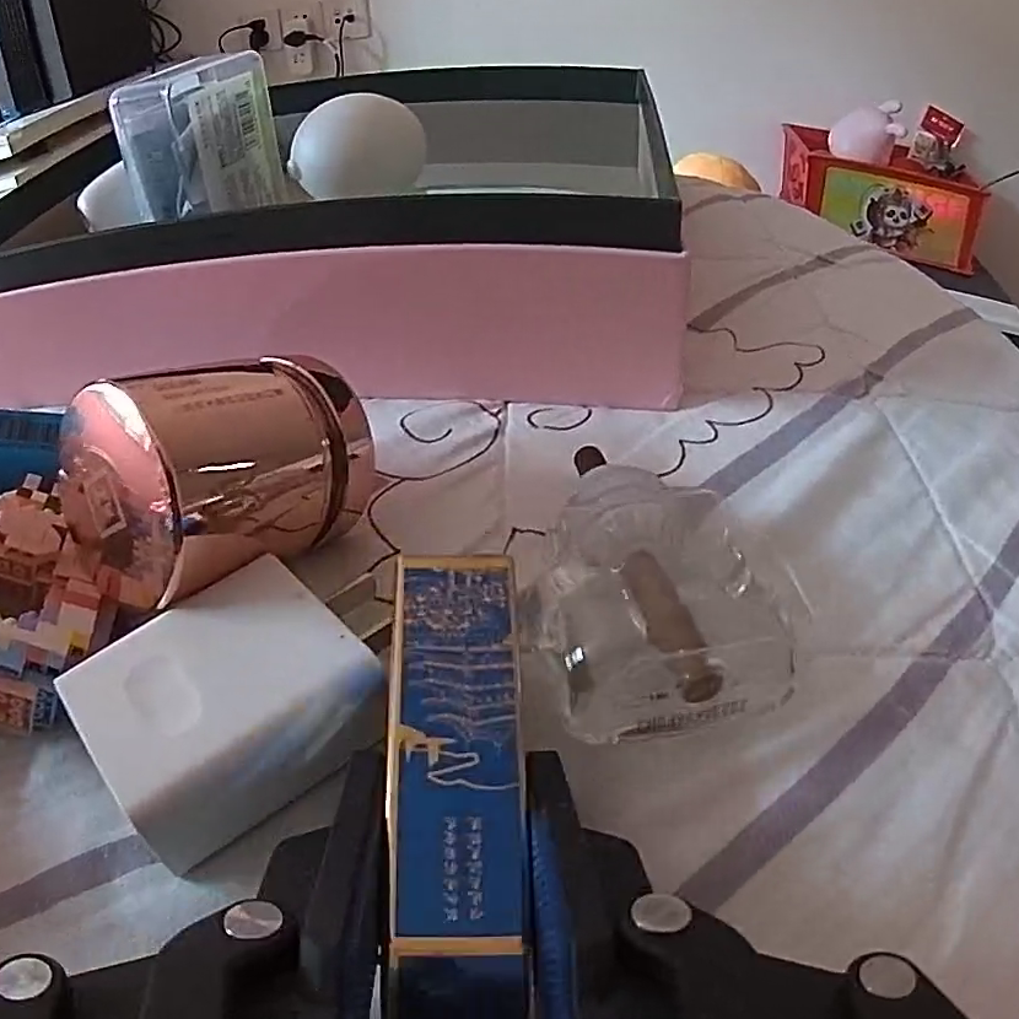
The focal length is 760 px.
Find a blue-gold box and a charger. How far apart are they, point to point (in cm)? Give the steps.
Blue-gold box: pixel (459, 872), depth: about 9.3 cm
Charger: pixel (227, 705), depth: about 11.6 cm
Gap across the image: about 4.1 cm
Depth gap = 11.6 - 9.3 = 2.3 cm
Distance = sqrt(gap across the image^2 + depth gap^2) = sqrt(4.1^2 + 2.3^2) = 4.7 cm
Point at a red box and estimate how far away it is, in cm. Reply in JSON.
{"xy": [916, 211], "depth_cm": 90.1}
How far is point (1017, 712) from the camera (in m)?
0.116
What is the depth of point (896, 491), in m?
0.160
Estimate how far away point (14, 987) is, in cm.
6.2
